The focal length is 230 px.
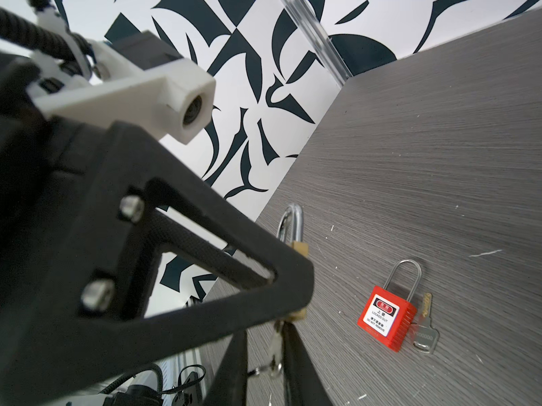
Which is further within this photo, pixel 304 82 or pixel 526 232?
pixel 304 82

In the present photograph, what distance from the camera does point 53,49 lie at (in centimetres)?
9.9

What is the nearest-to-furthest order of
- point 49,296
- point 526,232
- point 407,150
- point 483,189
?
1. point 49,296
2. point 526,232
3. point 483,189
4. point 407,150

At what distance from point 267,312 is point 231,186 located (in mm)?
562

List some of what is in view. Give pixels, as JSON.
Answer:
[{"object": "key", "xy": [276, 346]}]

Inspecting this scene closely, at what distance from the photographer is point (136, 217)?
63 mm

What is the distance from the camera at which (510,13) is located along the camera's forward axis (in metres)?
0.370

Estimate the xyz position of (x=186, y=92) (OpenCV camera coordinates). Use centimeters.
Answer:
(-4.1, -5.0, 11.0)

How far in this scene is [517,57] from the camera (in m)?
0.303

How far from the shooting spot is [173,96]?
0.110 metres

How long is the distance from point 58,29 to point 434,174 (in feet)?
1.201

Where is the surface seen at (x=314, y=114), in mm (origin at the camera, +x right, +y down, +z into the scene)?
(125, -245, 677)

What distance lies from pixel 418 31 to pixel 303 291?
602mm

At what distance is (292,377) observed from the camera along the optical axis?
0.219 feet

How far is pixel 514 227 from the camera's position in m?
0.213

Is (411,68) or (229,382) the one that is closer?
(229,382)

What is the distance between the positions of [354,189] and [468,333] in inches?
9.02

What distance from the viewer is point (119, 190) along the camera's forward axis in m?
0.060
